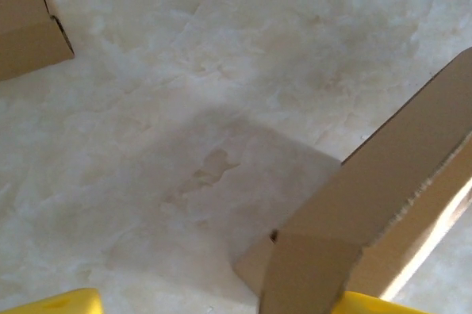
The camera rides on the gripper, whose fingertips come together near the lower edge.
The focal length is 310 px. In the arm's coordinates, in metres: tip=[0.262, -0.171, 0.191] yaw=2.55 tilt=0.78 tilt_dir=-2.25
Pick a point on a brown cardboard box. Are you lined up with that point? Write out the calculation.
Brown cardboard box: at (14, 38)
Spot straight below the gripper: (195, 300)
Offset right in the picture ≈ -0.168 m
Offset up in the picture ≈ 0.218 m
Picture right, in the arm's axes = (cos(yaw), sin(yaw)) = (cos(2.55), sin(2.55)) = (-0.830, 0.558)
Picture up, in the arm's axes = (-sin(yaw), cos(yaw)) = (-0.558, -0.830)
Move = offset right × picture right + offset up × picture up = -0.168 × (-0.830, 0.558) + 0.218 × (-0.558, -0.830) = (0.018, -0.275) m
Goal = tip + move = (0.262, -0.171) + (0.018, -0.275) = (0.280, -0.446) m
Length of the move = √(0.018² + (-0.275)²) = 0.276 m
Lined up (within 0.02 m)? 0.276 ≥ 0.02, so no
